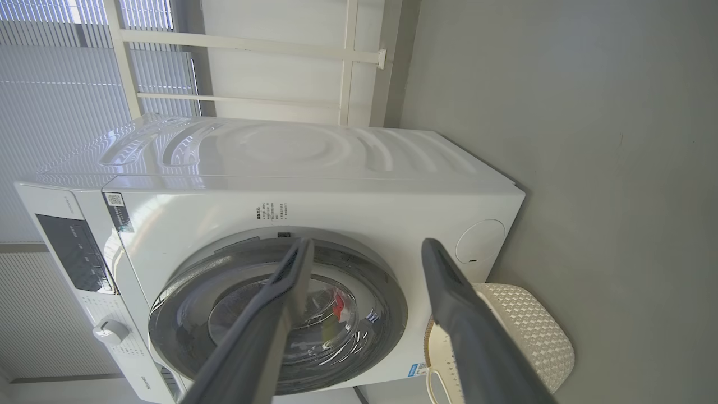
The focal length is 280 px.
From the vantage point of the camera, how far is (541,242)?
1.535ft

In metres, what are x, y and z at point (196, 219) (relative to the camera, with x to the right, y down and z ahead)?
(-0.221, 0.024, 0.371)

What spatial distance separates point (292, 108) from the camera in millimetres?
1069

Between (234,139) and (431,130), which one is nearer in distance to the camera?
(234,139)

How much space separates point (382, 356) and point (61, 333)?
8.765 feet

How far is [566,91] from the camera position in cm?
41.9

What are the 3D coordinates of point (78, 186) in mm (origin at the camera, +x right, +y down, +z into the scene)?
(-354, -19, 333)

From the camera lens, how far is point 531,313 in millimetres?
430

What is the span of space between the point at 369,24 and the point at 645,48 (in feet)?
3.054

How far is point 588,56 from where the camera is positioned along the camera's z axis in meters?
0.384

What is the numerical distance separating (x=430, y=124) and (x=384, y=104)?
0.799 feet

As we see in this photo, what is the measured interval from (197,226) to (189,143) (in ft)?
0.611

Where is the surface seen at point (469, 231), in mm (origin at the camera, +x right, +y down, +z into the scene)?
(195, 53, 483)

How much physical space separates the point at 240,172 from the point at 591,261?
52.3cm

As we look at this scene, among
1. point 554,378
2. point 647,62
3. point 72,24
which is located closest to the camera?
point 647,62

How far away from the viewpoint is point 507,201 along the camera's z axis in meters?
0.471

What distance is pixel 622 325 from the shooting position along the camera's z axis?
1.115ft

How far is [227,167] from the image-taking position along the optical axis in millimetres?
414

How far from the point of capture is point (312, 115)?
1.097 metres

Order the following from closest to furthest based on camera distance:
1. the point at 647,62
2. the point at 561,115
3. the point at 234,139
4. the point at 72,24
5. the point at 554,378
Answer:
the point at 647,62, the point at 554,378, the point at 561,115, the point at 234,139, the point at 72,24

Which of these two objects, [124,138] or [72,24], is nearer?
[124,138]

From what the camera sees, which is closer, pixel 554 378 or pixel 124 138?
pixel 554 378

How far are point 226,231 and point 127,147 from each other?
0.241 meters
